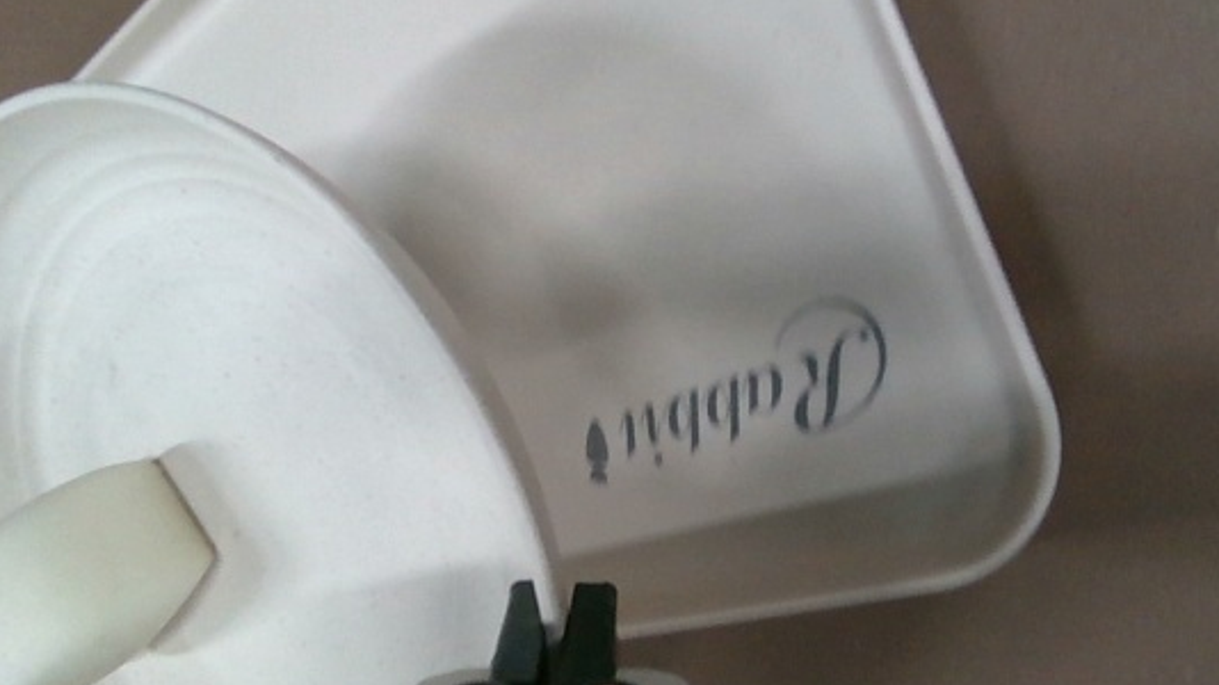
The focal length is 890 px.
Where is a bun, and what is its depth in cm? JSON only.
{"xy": [71, 587], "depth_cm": 19.7}
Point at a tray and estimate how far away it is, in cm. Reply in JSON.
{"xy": [640, 101], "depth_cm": 20.5}
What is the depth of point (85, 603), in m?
0.198
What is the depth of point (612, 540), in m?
0.234
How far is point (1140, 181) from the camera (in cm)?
16.2
